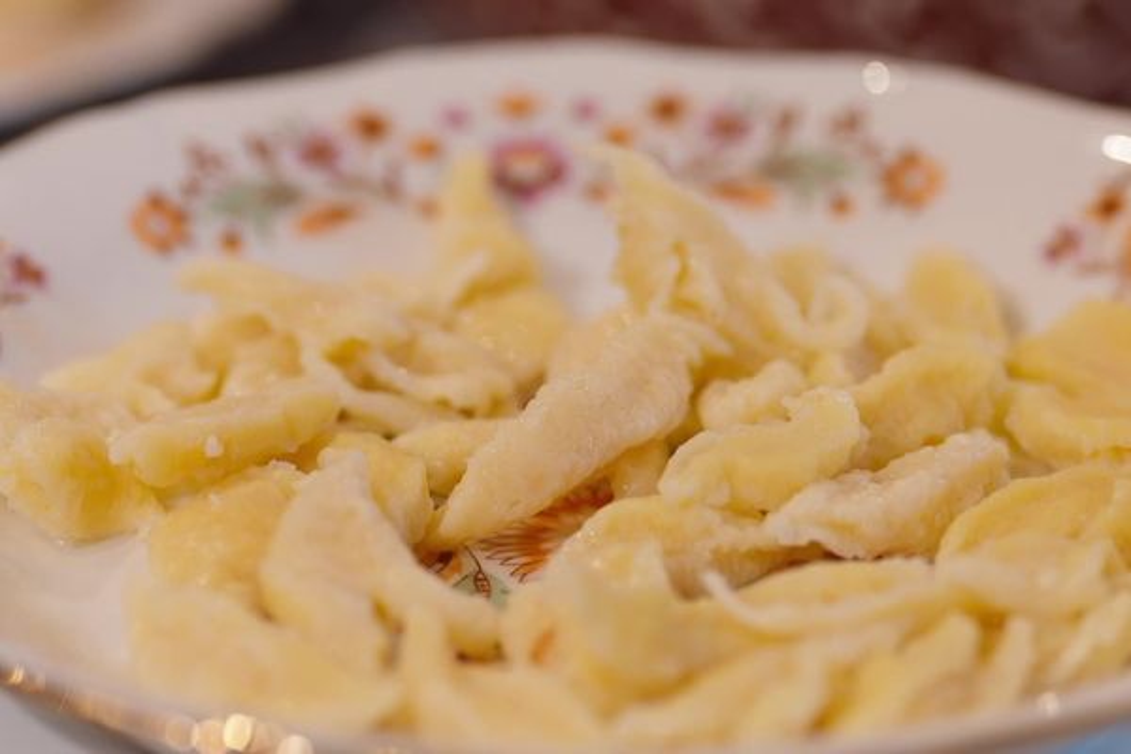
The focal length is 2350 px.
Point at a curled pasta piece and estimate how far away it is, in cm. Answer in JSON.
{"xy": [575, 428], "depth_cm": 32.6}
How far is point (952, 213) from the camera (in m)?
0.408
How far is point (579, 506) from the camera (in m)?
0.341
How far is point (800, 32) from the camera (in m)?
0.446
